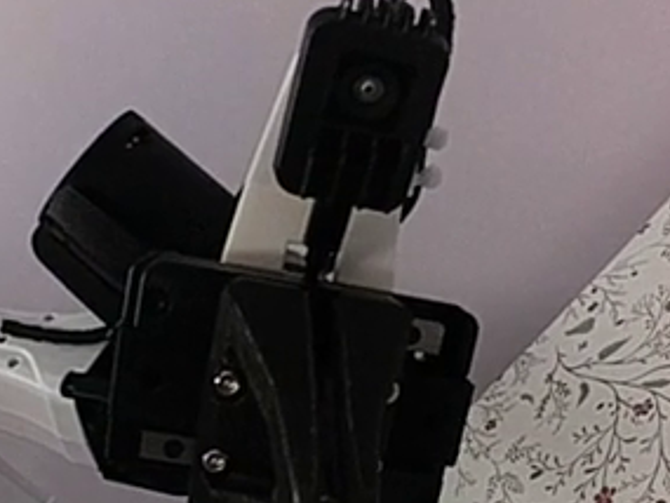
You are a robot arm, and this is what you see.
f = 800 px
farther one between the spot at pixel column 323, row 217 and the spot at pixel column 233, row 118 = the spot at pixel column 233, row 118
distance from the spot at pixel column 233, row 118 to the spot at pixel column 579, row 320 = 35 cm
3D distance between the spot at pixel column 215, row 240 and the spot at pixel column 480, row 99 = 49 cm
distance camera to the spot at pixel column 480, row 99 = 73 cm
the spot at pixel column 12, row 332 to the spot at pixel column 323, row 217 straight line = 21 cm
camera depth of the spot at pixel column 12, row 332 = 36 cm
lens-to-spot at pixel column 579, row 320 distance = 68 cm
